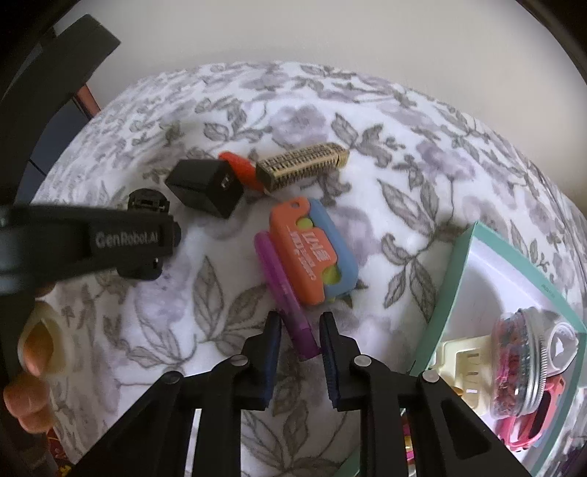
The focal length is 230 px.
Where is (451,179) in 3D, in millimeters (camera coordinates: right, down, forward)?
(147, -75, 170)

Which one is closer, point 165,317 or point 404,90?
point 165,317

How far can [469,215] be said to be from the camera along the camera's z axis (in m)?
0.156

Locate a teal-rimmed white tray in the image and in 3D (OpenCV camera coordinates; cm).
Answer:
(454,279), at (9.9, 1.3, 11.7)

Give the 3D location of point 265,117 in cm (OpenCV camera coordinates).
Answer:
(-3.6, -15.7, 21.6)

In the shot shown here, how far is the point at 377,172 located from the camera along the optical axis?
0.576ft

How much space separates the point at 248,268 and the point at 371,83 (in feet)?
1.009

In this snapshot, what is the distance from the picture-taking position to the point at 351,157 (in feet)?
0.601

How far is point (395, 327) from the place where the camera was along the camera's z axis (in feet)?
0.434

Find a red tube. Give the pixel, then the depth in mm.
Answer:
[240, 166], 160 mm

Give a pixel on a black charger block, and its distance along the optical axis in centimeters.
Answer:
(206,187), 13.6 centimeters

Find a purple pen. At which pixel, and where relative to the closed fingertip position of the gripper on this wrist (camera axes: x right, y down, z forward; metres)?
(284,289), offset (-0.009, -0.018, 0.001)

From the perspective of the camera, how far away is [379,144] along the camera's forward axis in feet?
0.617

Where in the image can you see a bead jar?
(521,363)

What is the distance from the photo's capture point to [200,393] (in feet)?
0.206

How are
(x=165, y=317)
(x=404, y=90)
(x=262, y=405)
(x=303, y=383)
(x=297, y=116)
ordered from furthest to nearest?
1. (x=404, y=90)
2. (x=297, y=116)
3. (x=165, y=317)
4. (x=303, y=383)
5. (x=262, y=405)

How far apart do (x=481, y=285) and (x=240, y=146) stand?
250mm

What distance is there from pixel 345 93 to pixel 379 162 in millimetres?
136

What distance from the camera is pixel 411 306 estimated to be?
13.6 centimetres

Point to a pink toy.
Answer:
(532,429)

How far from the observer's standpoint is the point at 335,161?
169 millimetres

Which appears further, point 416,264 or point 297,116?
point 297,116

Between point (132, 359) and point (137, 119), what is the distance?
0.398m
